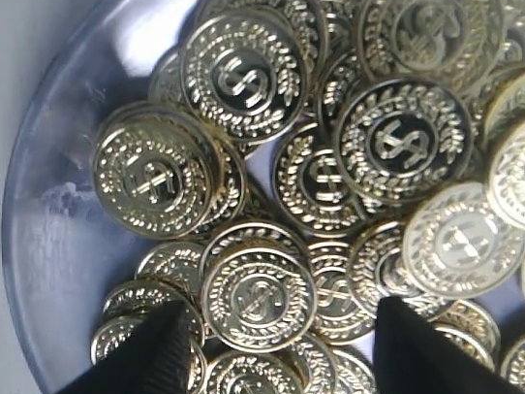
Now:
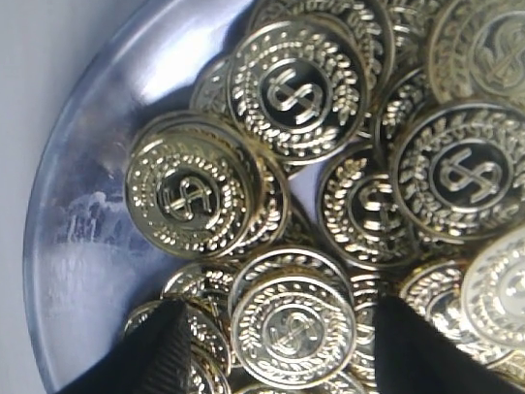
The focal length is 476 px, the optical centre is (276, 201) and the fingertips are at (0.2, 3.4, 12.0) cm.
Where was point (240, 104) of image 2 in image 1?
[194, 92]
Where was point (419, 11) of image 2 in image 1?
out of view
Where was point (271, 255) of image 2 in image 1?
[234, 230]
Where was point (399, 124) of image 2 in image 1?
[337, 102]
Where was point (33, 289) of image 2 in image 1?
[13, 277]
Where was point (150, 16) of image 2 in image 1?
[106, 14]
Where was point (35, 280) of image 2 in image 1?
[14, 268]
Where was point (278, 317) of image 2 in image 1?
[244, 287]
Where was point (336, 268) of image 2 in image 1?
[294, 238]
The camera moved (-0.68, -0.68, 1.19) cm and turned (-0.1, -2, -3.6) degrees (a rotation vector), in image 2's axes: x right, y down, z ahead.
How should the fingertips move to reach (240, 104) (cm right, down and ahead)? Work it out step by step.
In image 1: (194, 92)
Lens distortion: small
Without the rotation = (194, 92) rotated by (0.1, 2, 3.6) degrees = (218, 87)
Disparity in x = 218 - 240 = -22 px
Pixels from centre = 218 - 276 = -58 px
Depth = (focal length · move right - pixels from centre · move ahead) / disparity = (476 · (-0.68) - (-58) · 1.19) / (-22) = (-323.68 - (-69.02)) / (-22) = -254.66 / (-22) = 11.6 cm
Right of the camera = (x - centre x) · depth / focal length = (240 - 276) · 11.6 / 476 = -0.9 cm
Down from the camera = (y - centre y) · depth / focal length = (104 - 201) · 11.6 / 476 = -2.4 cm
Offset = (right, down, depth) - fingertips = (-0.9, -2.4, 11.6) - (0.2, 3.4, 12.0) = (-1.1, -5.8, -0.4) cm
If I closed now, would that point be between the fingertips? no
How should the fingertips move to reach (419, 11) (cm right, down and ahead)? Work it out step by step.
In image 1: out of view, so can't triangulate
Estimated depth ≈ 10.3 cm
Right of the camera = (x - centre x) · depth / focal length = (419 - 276) · 10.3 / 476 = 3.1 cm
Down from the camera = (y - centre y) · depth / focal length = (11 - 201) · 10.3 / 476 = -4.1 cm
Offset = (right, down, depth) - fingertips = (3.1, -4.1, 10.3) - (0.2, 3.4, 12.0) = (2.9, -7.5, -1.7) cm
If I closed now, would that point be between the fingertips? no
